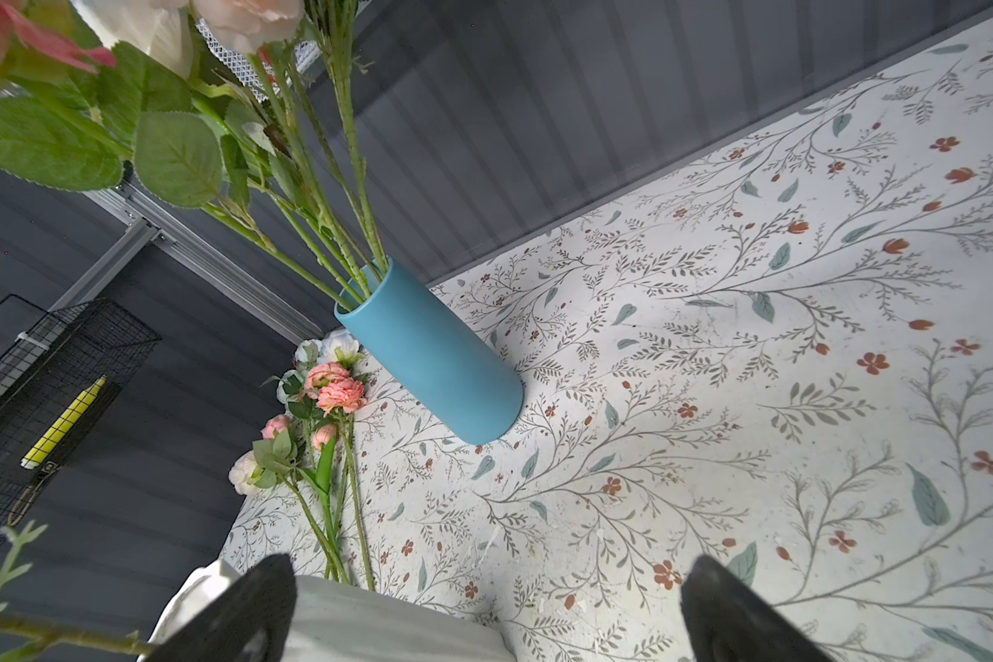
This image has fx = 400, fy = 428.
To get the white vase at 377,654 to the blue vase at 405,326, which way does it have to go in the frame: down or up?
Up
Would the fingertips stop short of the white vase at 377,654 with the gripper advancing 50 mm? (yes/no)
Yes
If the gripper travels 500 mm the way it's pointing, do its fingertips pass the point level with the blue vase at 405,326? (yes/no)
Yes
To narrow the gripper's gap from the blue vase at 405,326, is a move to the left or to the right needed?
Left
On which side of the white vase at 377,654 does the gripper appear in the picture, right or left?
Right
